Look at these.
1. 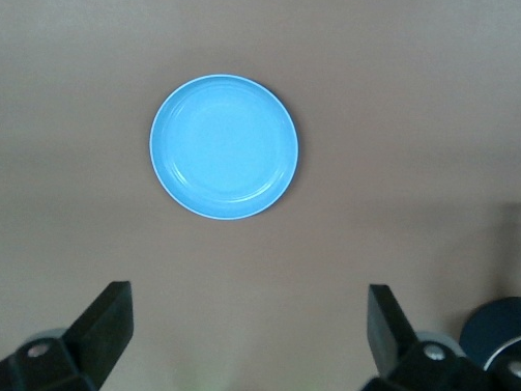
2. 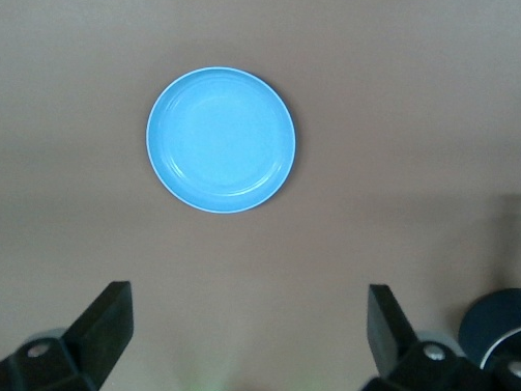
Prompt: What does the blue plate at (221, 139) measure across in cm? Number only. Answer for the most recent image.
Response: 20.2

